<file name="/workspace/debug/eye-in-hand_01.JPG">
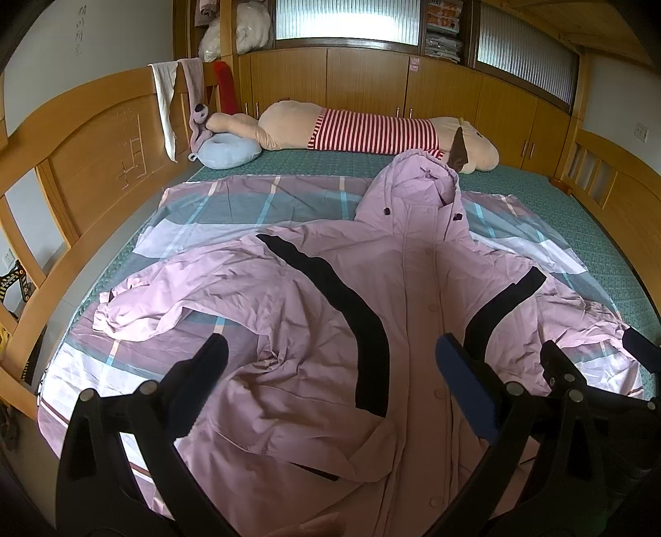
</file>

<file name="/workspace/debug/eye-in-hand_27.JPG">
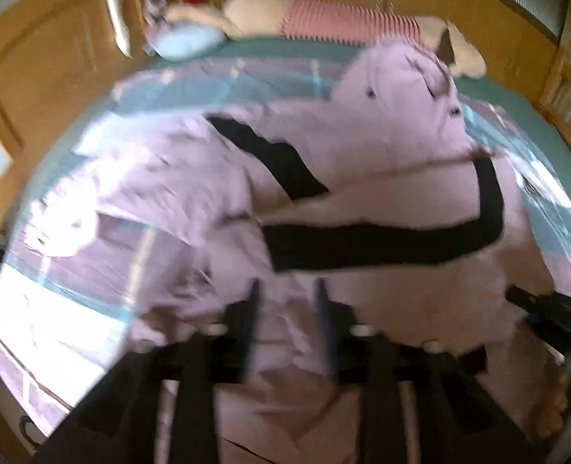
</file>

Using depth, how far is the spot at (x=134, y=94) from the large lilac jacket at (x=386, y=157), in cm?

64.0

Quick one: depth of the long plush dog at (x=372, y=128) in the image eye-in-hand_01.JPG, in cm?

95.9

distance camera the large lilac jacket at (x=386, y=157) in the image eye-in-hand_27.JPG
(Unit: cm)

32.4

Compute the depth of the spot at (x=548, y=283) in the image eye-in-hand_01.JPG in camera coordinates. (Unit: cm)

42.5

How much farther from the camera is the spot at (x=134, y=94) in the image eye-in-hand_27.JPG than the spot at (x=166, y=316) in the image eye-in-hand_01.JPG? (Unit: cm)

16.0

